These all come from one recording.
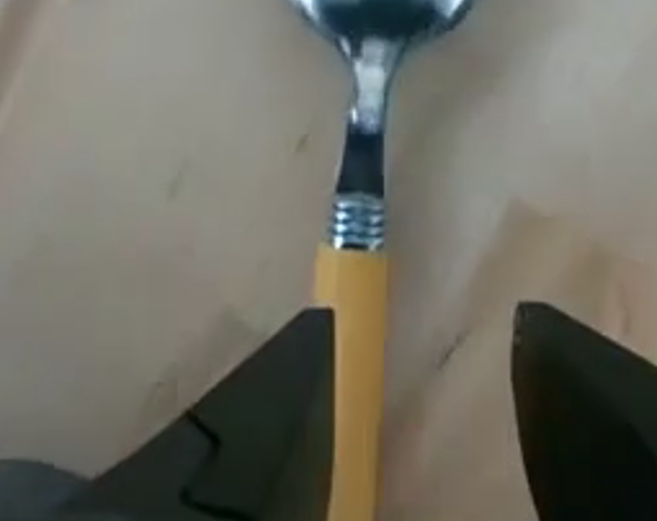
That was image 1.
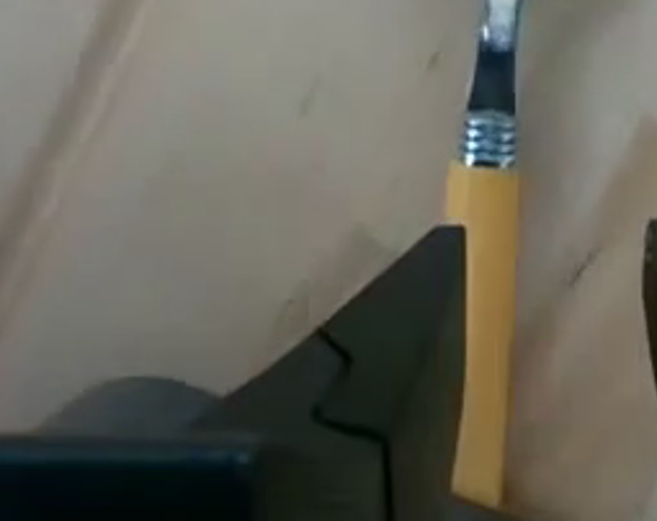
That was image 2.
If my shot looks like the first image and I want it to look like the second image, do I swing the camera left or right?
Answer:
left
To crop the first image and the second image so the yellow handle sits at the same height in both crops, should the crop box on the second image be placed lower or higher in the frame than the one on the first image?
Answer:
higher
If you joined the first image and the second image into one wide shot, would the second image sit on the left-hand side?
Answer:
yes
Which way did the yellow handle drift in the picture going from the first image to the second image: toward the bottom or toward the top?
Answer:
toward the top
